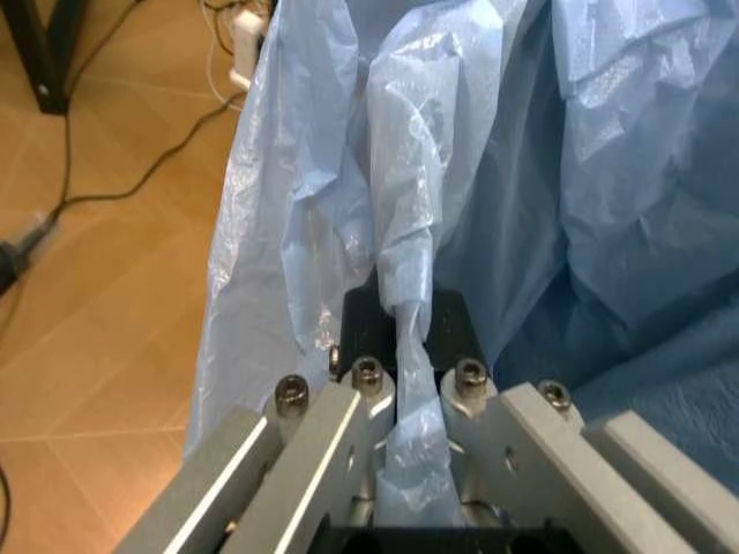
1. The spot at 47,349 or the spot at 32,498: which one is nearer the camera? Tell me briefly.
The spot at 32,498.
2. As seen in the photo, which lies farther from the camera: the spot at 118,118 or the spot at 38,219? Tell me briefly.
The spot at 118,118, I'd say.
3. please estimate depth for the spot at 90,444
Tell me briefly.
The depth is 68.4 cm.
